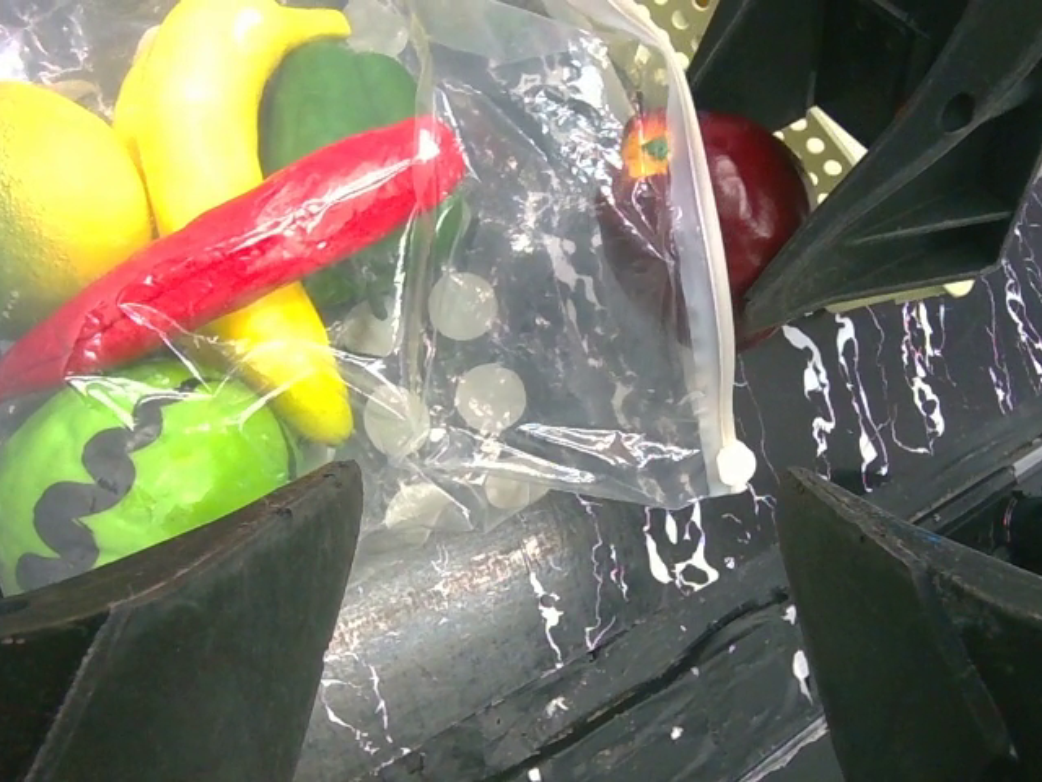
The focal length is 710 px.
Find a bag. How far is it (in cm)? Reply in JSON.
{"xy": [288, 227], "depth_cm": 19.6}
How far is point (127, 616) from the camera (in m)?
0.073
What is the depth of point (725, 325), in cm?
20.2
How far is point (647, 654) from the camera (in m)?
0.342
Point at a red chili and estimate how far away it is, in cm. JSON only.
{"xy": [352, 191], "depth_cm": 20.4}
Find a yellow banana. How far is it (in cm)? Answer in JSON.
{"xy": [217, 48], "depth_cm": 21.6}
